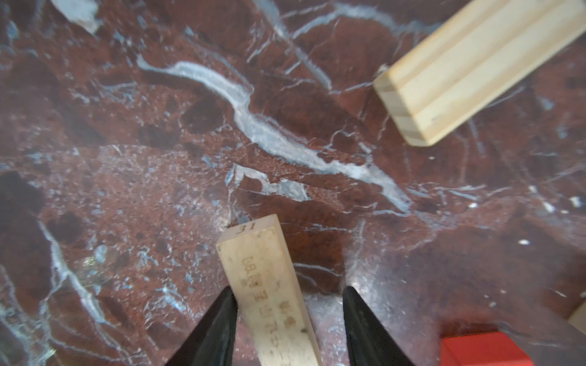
[request] In this image, is the point at (242, 239) over 5cm away from the camera? (Y/N)
[reply] Y
[request] In this image, is the plain plank near (269, 292) over 20cm away from the camera? (Y/N)
[reply] N
[request] In this image, is the point at (325, 162) over 12cm away from the camera? (Y/N)
[reply] N
